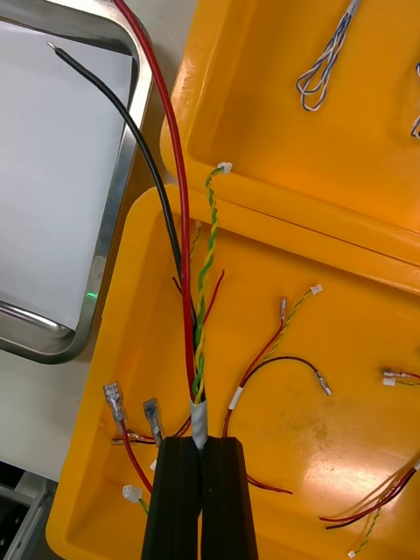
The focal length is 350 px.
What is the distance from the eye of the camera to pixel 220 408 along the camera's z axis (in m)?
0.297

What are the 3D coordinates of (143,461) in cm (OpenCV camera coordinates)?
(-5.6, 17.0, 32.1)

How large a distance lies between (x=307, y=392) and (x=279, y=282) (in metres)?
0.097

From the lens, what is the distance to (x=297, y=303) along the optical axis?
0.876ft

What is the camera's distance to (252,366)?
28.4cm

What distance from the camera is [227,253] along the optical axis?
0.265m

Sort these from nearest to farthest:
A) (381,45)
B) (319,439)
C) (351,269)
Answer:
(351,269), (381,45), (319,439)

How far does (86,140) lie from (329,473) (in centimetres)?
34.1

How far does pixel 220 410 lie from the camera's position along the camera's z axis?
0.298m

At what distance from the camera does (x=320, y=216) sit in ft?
0.624

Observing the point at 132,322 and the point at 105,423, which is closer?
the point at 132,322

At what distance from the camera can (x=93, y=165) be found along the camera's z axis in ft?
0.851

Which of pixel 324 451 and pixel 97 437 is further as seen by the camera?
pixel 324 451

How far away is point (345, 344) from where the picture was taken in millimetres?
271

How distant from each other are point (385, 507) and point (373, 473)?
3.6 centimetres

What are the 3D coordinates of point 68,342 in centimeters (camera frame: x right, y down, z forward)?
(-10.7, 5.0, 27.4)

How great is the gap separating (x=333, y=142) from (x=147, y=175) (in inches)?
5.33

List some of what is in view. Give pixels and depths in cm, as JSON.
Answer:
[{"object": "yellow bin", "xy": [349, 367], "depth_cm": 27.5}]
